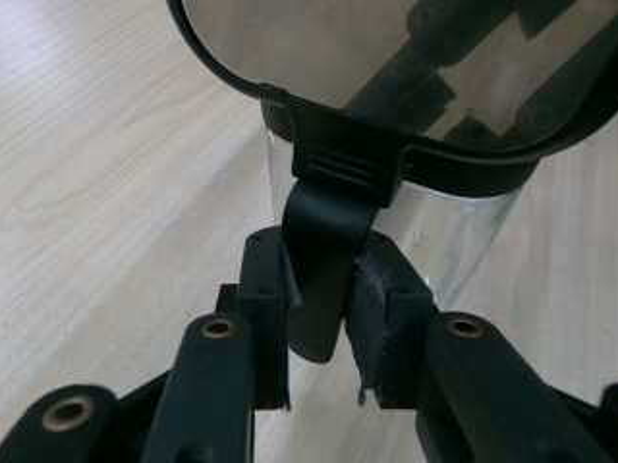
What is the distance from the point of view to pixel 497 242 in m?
0.177

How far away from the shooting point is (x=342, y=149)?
0.073 m

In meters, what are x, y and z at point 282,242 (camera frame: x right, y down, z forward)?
(-0.005, 0.002, 0.084)

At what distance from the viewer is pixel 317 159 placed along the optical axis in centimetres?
7.6

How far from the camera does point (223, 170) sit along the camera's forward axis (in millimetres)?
203

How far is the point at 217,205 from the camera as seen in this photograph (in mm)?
189

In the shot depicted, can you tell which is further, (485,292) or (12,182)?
(12,182)

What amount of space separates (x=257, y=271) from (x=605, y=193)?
0.187 metres

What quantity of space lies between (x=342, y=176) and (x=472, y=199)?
0.030m

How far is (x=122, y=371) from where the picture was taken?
0.141m

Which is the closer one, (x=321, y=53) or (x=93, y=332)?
(x=321, y=53)

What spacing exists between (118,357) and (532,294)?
153 millimetres

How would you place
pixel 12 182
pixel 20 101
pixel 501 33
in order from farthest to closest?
1. pixel 20 101
2. pixel 12 182
3. pixel 501 33

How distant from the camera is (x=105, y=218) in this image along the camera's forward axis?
183mm

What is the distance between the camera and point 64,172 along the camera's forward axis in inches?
7.93

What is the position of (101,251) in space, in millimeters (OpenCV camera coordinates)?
(-88, 9, 172)

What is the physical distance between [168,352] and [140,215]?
6.9 cm

